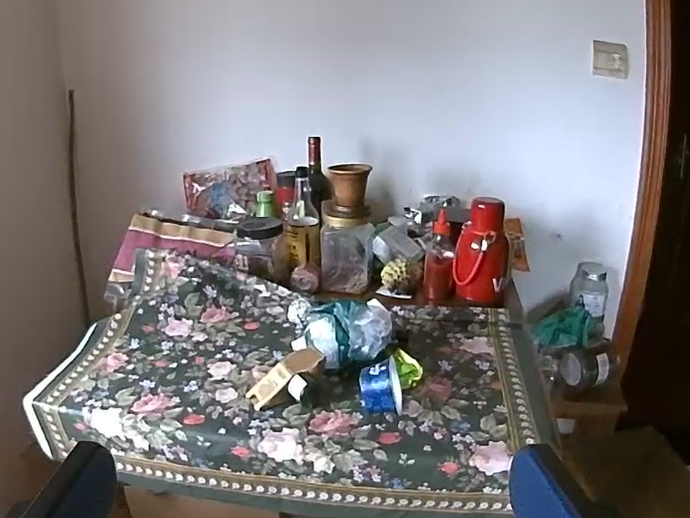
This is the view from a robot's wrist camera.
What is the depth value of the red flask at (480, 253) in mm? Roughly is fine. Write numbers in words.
eight hundred seventy millimetres
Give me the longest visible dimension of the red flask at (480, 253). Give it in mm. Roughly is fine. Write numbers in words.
one hundred ninety millimetres
